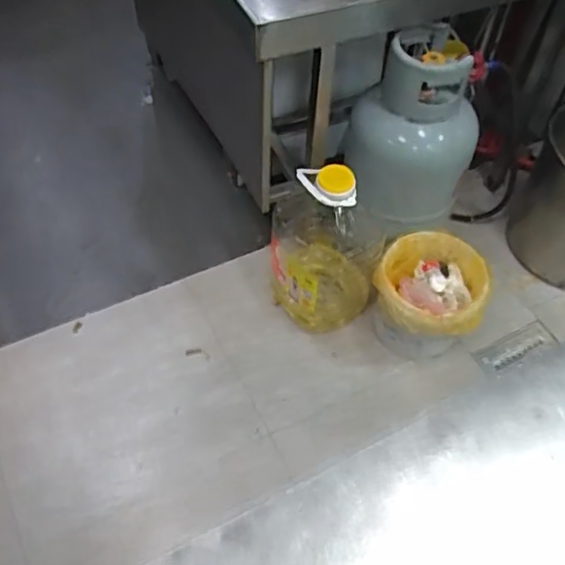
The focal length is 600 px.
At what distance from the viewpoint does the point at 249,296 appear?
5.718 ft

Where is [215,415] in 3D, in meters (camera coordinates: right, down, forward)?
(-0.175, 0.346, 1.547)

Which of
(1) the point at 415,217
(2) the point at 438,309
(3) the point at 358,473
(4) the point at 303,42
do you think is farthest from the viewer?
(1) the point at 415,217

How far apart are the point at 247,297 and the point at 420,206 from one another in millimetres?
558

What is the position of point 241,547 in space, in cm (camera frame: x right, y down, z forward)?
(-3.9, 24.7, 55.7)

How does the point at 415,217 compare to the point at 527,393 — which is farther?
the point at 415,217

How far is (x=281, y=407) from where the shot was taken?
1572 mm

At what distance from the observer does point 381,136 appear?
4.982 feet

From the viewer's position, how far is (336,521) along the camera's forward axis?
574mm

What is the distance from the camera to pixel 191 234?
6.631 ft

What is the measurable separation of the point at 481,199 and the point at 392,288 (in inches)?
34.20

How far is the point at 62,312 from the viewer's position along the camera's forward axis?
192.3cm

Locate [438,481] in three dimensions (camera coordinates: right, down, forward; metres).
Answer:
(0.157, 0.202, 0.599)

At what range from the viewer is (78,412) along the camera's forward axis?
1.481 metres

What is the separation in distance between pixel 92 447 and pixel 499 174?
5.204 feet

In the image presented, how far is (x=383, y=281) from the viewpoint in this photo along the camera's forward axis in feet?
4.929

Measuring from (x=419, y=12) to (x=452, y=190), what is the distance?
0.491 metres

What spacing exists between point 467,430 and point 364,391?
1.022 metres

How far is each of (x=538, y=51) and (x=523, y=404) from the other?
64.24 inches

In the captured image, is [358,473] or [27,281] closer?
[358,473]

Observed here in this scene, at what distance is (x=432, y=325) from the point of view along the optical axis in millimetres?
1464

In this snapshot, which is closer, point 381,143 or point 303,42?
point 303,42

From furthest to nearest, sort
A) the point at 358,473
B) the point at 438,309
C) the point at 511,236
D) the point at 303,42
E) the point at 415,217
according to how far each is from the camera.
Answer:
the point at 511,236
the point at 415,217
the point at 438,309
the point at 303,42
the point at 358,473
